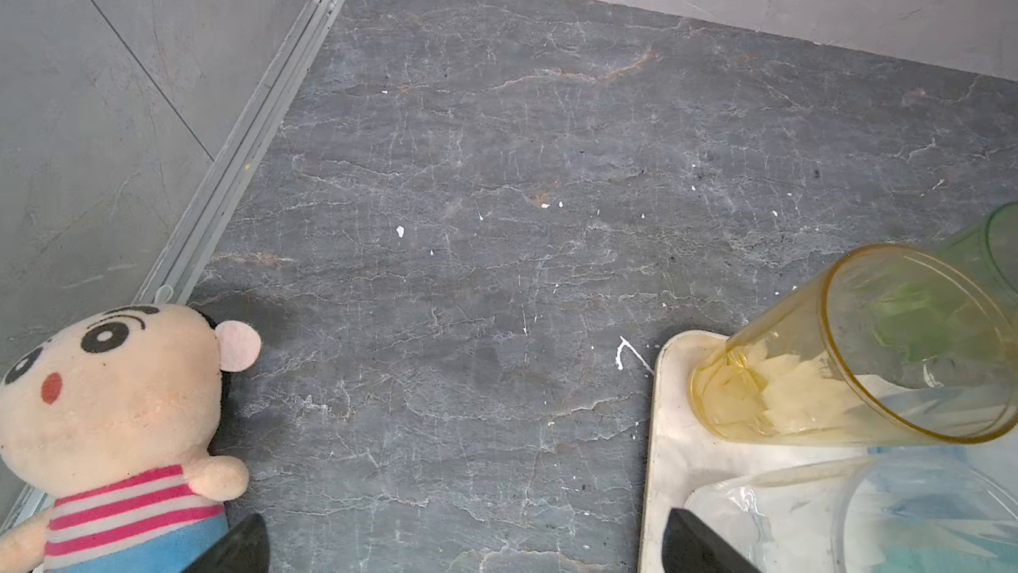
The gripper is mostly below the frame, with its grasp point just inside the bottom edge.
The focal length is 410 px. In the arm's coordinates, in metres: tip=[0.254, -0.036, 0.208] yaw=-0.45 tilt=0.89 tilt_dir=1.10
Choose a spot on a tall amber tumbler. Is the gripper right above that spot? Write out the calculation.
Tall amber tumbler: at (884, 358)
Spot straight below the gripper: (462, 520)
Gap right in the image ≈ 0.225 m
Gap up in the image ≈ 0.073 m
Image right, in the arm's axes = (cos(yaw), sin(yaw)) = (cos(-0.45), sin(-0.45)) = (0.900, -0.435)
Image up, in the arm's axes = (-sin(yaw), cos(yaw)) = (0.435, 0.900)
Move = gap right × image right + gap up × image up = 0.225 × (0.900, -0.435) + 0.073 × (0.435, 0.900) = (0.234, -0.032) m
New position = tip + move = (0.254, -0.036) + (0.234, -0.032) = (0.488, -0.068) m
Distance to move = √(0.234² + (-0.032)²) = 0.236 m
Lined up (within 0.02 m)? 0.236 ≥ 0.02, so no
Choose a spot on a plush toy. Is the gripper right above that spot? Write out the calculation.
Plush toy: at (101, 416)
Spot straight below the gripper: (462, 520)
Gap right in the image ≈ -0.189 m
Gap up in the image ≈ 0.049 m
Image right, in the arm's axes = (cos(yaw), sin(yaw)) = (cos(-0.45), sin(-0.45)) = (0.900, -0.435)
Image up, in the arm's axes = (-sin(yaw), cos(yaw)) = (0.435, 0.900)
Move = gap right × image right + gap up × image up = -0.189 × (0.900, -0.435) + 0.049 × (0.435, 0.900) = (-0.149, 0.126) m
New position = tip + move = (0.254, -0.036) + (-0.149, 0.126) = (0.105, 0.090) m
Distance to move = √((-0.149)² + 0.126²) = 0.195 m
Lined up (within 0.02 m)? 0.195 ≥ 0.02, so no
